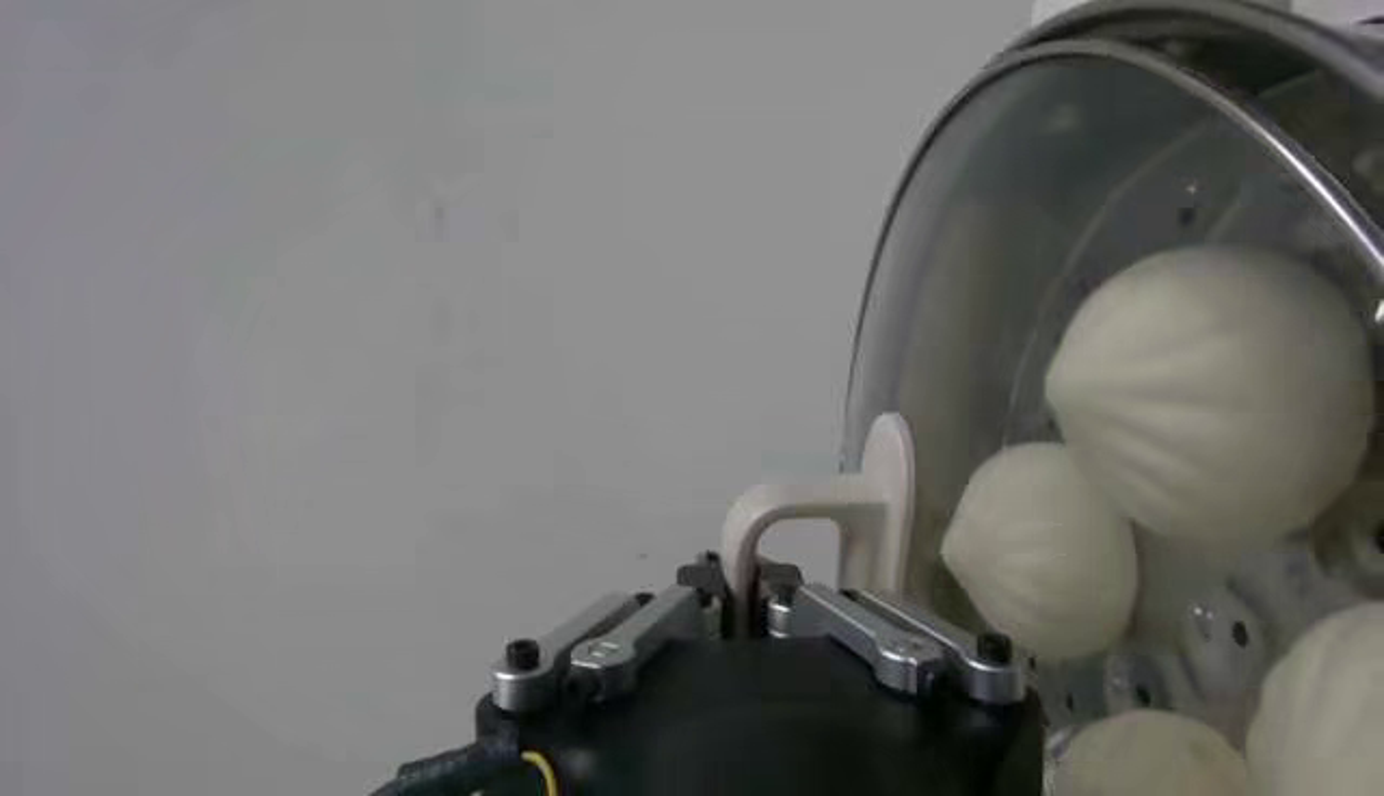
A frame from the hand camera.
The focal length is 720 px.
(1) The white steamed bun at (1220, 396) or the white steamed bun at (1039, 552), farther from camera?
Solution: white steamed bun at (1039, 552)
